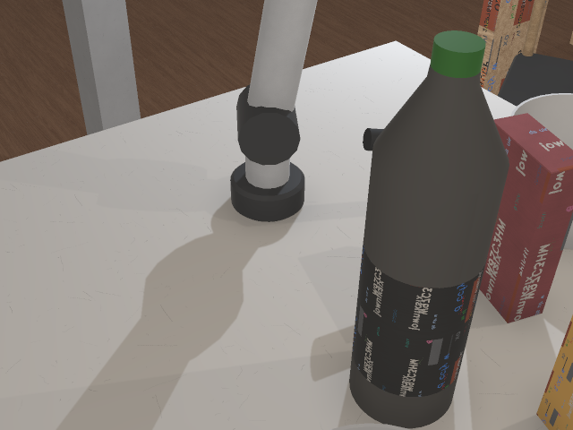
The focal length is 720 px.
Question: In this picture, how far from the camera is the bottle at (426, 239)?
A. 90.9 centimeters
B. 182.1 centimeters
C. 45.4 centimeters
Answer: C

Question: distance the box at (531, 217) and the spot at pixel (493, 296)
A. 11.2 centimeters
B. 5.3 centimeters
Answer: A

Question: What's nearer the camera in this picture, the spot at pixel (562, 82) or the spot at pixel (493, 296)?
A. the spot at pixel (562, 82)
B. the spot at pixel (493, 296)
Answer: B

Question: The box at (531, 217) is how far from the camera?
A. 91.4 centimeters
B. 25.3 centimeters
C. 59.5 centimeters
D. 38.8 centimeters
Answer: C

